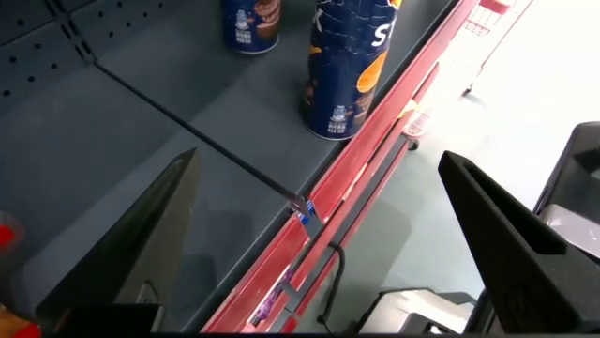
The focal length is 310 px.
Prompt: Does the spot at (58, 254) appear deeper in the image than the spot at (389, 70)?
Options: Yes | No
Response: No

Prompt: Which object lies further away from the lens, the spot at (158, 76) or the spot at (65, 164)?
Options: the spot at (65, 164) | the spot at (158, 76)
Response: the spot at (158, 76)

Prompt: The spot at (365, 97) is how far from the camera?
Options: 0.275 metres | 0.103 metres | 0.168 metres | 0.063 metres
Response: 0.275 metres

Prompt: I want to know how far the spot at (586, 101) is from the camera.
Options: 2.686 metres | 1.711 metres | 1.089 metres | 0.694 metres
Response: 1.711 metres

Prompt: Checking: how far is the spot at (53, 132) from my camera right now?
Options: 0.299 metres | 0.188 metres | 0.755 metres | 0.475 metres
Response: 0.299 metres

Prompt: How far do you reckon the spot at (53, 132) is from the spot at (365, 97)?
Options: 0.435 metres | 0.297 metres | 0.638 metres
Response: 0.297 metres

